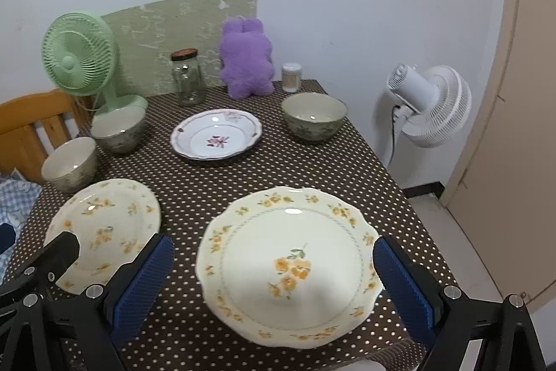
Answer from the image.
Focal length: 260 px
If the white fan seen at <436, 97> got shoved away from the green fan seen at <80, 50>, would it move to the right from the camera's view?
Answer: yes
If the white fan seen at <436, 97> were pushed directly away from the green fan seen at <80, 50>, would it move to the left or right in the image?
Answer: right
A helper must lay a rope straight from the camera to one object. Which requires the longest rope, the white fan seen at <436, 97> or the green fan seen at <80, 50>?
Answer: the white fan
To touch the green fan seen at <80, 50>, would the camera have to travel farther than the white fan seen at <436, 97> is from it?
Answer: no
